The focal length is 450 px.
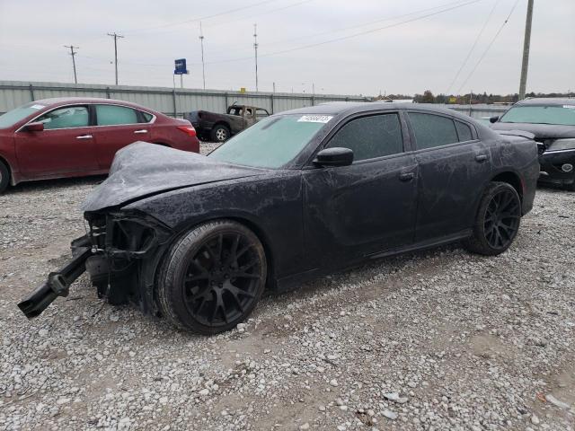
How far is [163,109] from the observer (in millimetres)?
20047

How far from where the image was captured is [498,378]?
2.60m

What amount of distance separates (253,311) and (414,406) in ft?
4.41

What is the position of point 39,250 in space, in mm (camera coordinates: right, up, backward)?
(-2500, -349, -4547)

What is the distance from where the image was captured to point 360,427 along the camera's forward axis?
2211 millimetres

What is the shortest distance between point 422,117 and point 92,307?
126 inches

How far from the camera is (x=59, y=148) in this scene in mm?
7230

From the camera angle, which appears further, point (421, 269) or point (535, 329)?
point (421, 269)

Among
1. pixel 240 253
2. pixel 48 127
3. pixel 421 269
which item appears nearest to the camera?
pixel 240 253

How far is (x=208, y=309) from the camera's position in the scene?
297 centimetres

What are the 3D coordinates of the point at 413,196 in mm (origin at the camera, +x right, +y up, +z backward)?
(1068, 163, -3809)

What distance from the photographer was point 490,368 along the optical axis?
8.84 feet

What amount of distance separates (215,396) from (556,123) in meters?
8.46

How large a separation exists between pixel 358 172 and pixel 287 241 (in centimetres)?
80

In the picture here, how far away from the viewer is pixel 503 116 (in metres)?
9.38

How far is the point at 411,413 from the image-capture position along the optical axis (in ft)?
7.58

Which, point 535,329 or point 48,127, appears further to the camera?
point 48,127

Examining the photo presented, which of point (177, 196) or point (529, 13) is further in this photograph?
point (529, 13)

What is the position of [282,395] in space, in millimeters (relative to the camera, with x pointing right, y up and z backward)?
(-27, -975, -2438)

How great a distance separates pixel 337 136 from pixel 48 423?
2.61 metres

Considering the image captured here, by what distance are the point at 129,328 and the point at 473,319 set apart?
2458 millimetres

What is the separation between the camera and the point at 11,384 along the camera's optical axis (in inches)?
98.2

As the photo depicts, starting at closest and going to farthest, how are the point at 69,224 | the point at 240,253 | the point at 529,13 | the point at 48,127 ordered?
1. the point at 240,253
2. the point at 69,224
3. the point at 48,127
4. the point at 529,13
